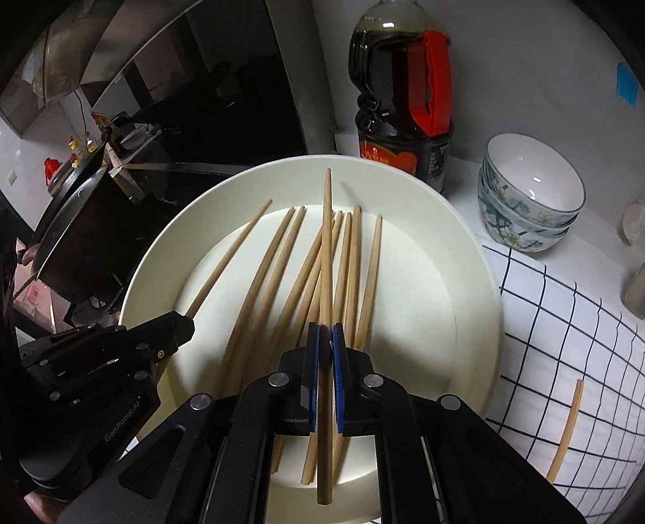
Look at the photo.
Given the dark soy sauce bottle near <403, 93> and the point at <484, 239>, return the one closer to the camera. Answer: The dark soy sauce bottle near <403, 93>.
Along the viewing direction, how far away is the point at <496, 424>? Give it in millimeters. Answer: 138 mm.
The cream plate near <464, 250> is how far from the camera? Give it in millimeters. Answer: 151 mm.
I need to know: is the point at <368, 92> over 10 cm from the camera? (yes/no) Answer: Yes.
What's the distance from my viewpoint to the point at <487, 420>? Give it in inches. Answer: 5.6 in.
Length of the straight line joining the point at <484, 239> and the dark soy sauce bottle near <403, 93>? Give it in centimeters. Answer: 16.2 cm.
